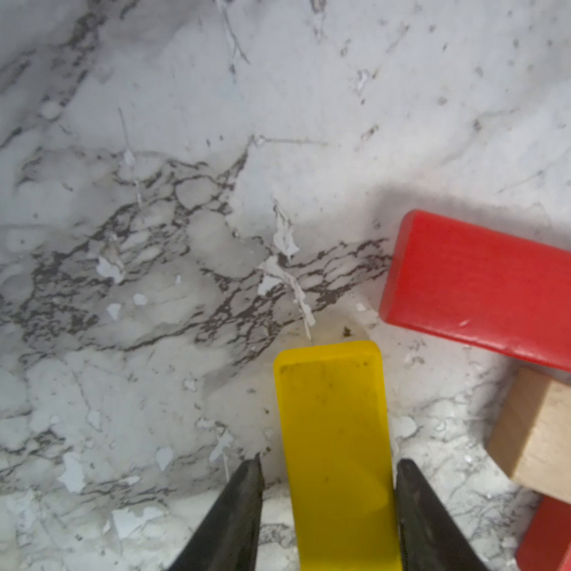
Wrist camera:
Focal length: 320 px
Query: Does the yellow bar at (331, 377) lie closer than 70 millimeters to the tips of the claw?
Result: Yes
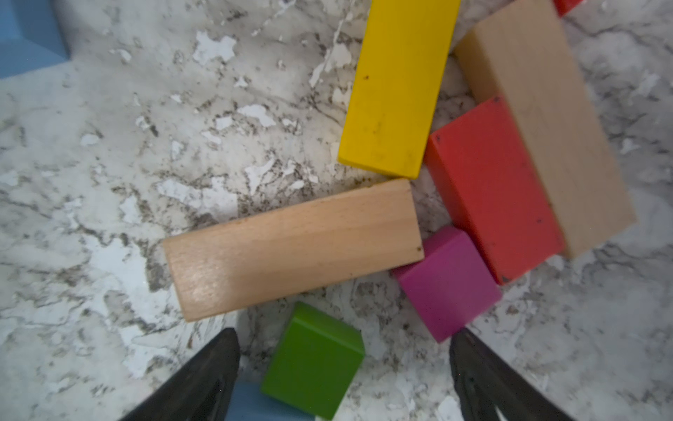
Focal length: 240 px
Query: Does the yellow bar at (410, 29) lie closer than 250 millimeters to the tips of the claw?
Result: Yes
